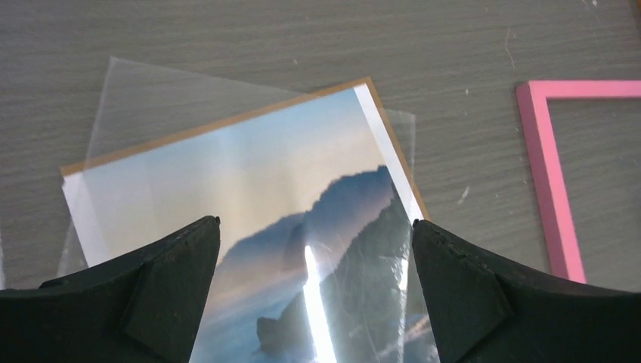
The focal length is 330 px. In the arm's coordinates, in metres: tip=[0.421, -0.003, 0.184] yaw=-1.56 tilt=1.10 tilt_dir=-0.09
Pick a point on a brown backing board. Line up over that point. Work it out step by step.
Brown backing board: pixel (227, 122)
Going straight down, the gripper lands at: (284, 239)
Error right in the picture ~ -0.057 m
Error up in the picture ~ 0.109 m
Picture right, in the arm's axes = (cos(yaw), sin(yaw)) = (cos(-1.56), sin(-1.56)) = (0.011, -1.000)
Picture up, in the arm's axes = (-sin(yaw), cos(yaw)) = (1.000, 0.011)
Move = error right * picture right + error up * picture up = -0.057 * (0.011, -1.000) + 0.109 * (1.000, 0.011) = (0.108, 0.058) m
Goal = tip + move = (0.421, -0.003) + (0.108, 0.058) = (0.529, 0.055) m
Distance to move = sqrt(0.108**2 + 0.058**2) = 0.123 m
Lined up before moving (within 0.02 m)? 0.123 >= 0.02, so no
